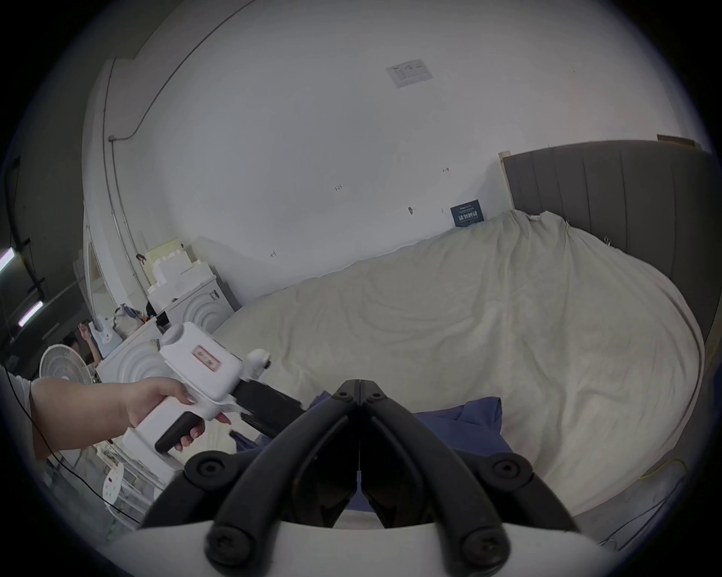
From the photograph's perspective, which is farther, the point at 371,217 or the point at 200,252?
the point at 200,252

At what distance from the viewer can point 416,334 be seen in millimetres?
463

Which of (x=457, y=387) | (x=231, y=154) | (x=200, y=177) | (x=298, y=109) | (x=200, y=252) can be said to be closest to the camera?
(x=457, y=387)

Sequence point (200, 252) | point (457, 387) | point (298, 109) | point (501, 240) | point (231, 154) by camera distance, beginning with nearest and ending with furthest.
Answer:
point (457, 387)
point (501, 240)
point (298, 109)
point (231, 154)
point (200, 252)

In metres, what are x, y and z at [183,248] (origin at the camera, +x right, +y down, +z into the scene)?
(-1.757, -0.399, 1.612)

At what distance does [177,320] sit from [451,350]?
1.609m

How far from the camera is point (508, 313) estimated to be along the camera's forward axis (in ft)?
1.220

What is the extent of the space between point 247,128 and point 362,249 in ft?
3.887

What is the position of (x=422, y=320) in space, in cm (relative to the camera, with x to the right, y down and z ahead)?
(14.7, 7.7, 49.4)

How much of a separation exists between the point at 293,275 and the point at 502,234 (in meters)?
1.305

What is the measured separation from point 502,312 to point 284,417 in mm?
432

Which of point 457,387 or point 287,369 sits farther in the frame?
point 287,369

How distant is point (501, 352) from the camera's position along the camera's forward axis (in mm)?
308

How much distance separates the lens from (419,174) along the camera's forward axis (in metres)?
1.050

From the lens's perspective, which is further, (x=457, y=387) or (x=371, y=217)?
(x=371, y=217)

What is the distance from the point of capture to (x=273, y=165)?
116.0cm

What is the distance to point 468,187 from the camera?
1020mm

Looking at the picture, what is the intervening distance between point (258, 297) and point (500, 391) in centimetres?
161.7

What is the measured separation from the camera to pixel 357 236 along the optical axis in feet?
4.188

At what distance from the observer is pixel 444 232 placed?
1.079 metres

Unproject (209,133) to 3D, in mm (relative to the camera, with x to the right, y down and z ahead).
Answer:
(-1179, -1206, 1085)

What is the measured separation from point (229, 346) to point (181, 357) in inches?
32.95

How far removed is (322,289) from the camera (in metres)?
1.045
